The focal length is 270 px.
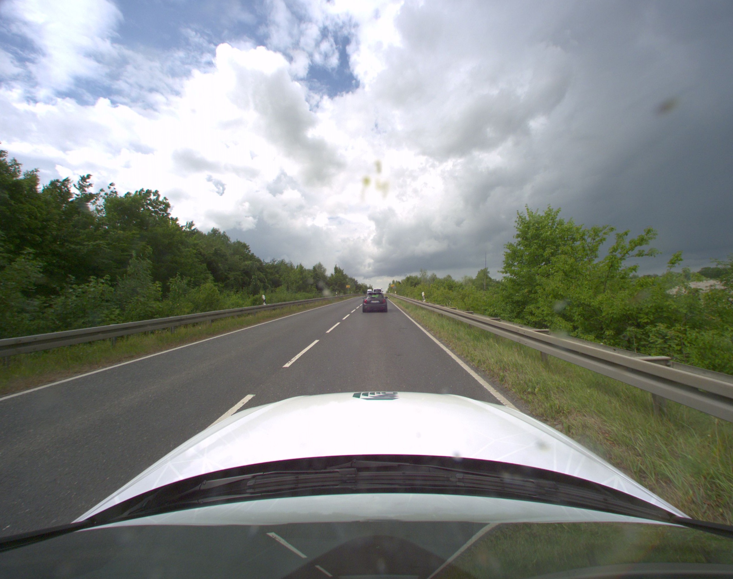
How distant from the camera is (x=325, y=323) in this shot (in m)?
12.8

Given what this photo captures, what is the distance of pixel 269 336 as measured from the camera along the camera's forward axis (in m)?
9.33

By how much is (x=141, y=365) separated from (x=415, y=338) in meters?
6.81

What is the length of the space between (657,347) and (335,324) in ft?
32.6

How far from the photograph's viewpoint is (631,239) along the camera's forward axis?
5811 mm

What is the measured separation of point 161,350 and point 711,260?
40.8ft

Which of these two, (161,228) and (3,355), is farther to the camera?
(161,228)

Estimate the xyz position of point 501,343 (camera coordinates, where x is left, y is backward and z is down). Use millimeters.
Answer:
(-3036, -6408, 1272)

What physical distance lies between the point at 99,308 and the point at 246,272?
43291 millimetres

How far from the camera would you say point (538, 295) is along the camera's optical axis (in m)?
8.16

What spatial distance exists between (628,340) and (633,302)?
3.86ft

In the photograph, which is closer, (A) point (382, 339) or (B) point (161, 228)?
(A) point (382, 339)

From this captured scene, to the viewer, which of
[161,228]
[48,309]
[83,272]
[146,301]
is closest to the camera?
[48,309]

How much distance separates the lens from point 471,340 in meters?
6.85

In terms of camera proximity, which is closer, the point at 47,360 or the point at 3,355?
the point at 3,355

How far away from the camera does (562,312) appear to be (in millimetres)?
8316

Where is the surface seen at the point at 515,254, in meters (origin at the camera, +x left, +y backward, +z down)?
(-5.21, -9.94, -1.22)

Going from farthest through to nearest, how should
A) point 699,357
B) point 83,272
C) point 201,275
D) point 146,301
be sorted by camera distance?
point 201,275 > point 83,272 > point 146,301 > point 699,357

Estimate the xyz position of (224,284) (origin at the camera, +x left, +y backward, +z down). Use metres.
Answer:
(18.17, -33.91, -0.36)

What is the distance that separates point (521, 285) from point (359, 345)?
635 cm

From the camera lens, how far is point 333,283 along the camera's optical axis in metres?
74.3

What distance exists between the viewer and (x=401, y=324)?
11.8m

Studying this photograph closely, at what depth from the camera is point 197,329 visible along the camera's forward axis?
10279 mm
